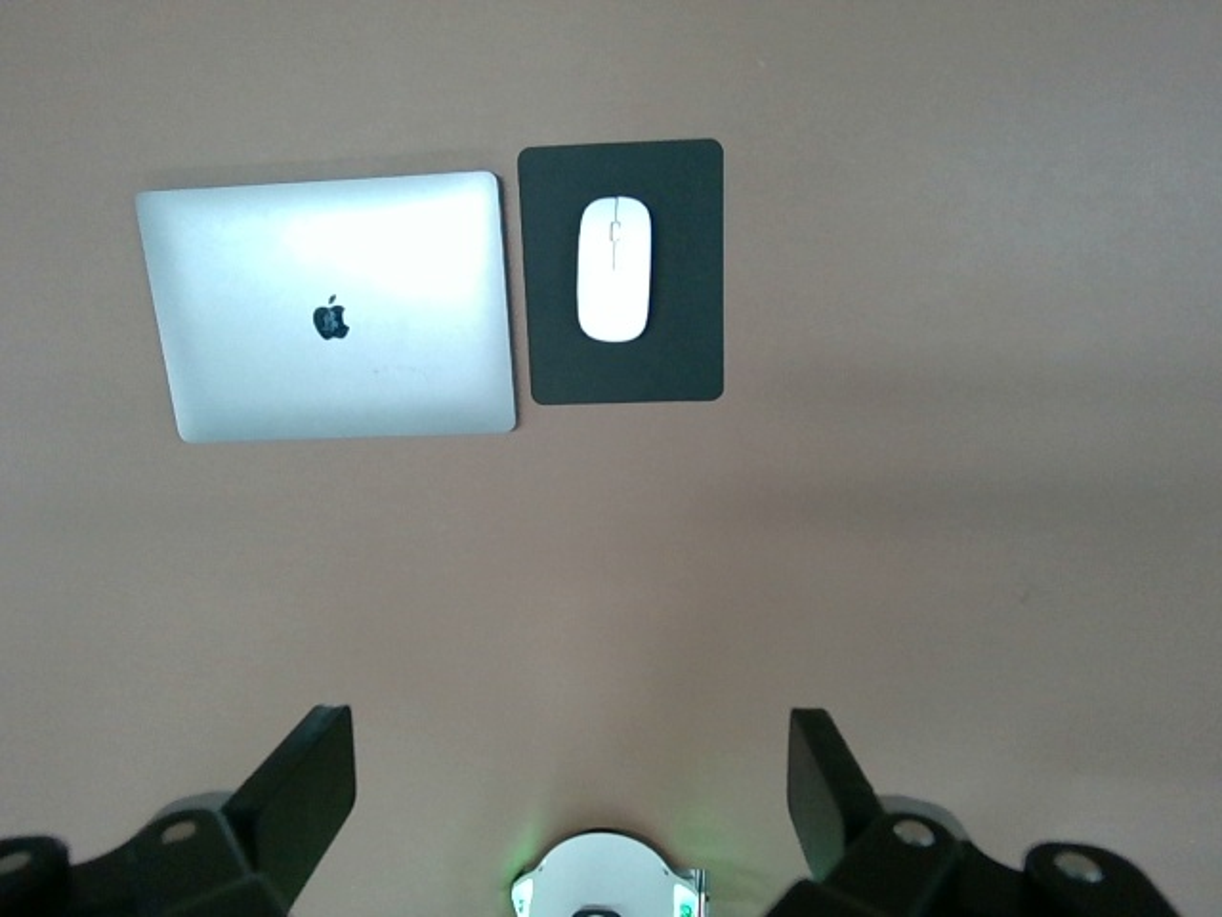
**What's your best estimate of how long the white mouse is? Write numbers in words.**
One hundred twelve millimetres

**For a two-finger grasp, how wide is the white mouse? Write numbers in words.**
Fifty-six millimetres

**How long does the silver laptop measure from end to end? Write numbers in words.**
Three hundred seven millimetres

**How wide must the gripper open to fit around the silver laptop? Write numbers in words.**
Two hundred twelve millimetres

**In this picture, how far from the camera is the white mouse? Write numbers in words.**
Five hundred seventy-nine millimetres

